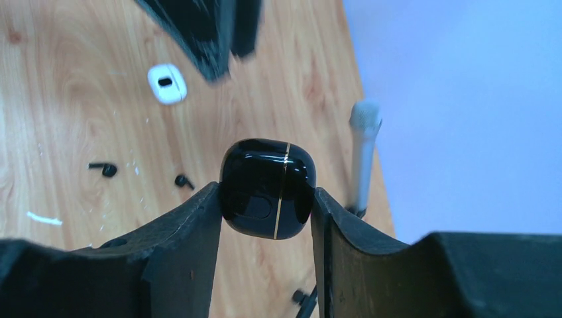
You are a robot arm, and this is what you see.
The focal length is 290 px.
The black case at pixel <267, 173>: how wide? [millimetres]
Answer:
Looks like 42mm.
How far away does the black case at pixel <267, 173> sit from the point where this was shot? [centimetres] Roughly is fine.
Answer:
It's 12cm away.
